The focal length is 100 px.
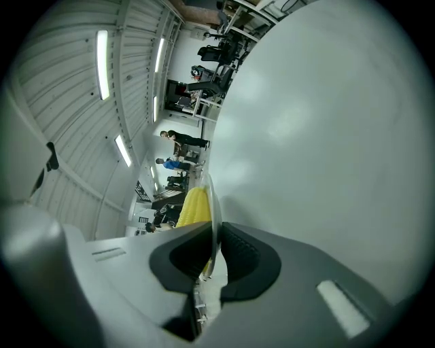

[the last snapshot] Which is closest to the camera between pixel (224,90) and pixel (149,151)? pixel (224,90)
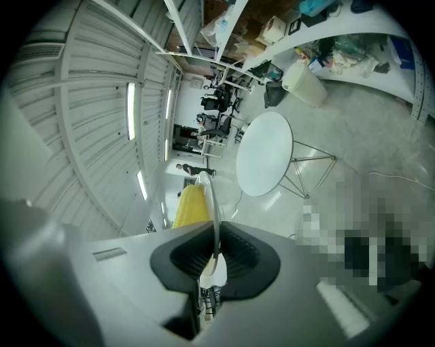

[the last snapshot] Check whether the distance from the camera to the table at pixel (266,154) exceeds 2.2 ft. no
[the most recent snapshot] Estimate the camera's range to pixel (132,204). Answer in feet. 8.7 ft
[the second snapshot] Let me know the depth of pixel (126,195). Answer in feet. 7.6 ft
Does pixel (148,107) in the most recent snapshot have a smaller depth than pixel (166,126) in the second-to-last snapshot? yes
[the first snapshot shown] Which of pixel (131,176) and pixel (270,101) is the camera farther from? pixel (131,176)
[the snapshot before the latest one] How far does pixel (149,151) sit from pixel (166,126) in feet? 4.2 ft
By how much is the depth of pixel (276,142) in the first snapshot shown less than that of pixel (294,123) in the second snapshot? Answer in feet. 2.8 ft
